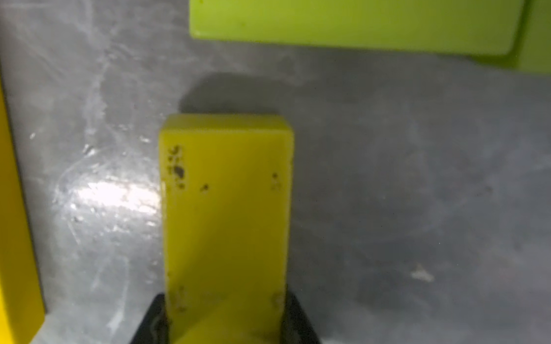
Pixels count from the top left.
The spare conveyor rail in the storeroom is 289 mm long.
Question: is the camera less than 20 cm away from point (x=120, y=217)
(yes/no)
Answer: Yes.

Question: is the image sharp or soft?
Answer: Soft, a bit blurry

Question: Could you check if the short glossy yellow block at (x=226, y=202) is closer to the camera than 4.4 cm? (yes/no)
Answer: No.

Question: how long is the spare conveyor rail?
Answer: The spare conveyor rail is 289 mm long.

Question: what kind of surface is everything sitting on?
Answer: A grey, slightly shiny surface with scuffs and pale marks.

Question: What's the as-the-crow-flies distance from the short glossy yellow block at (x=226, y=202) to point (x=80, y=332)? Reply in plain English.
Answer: It comes to 7.5 cm.

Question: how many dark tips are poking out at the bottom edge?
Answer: Two, one on each side.

